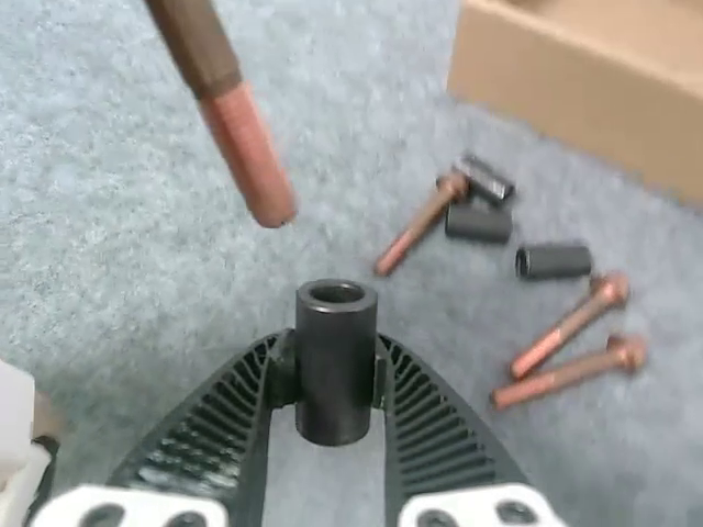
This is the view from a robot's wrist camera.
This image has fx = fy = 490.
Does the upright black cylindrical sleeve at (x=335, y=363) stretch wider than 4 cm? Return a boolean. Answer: false
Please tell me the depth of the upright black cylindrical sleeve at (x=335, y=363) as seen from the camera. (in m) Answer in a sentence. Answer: Seen from the camera, the upright black cylindrical sleeve at (x=335, y=363) lies at a depth of 0.118 m.
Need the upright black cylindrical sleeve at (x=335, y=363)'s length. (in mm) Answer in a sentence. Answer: Physically, the upright black cylindrical sleeve at (x=335, y=363) is about 42 mm in length.
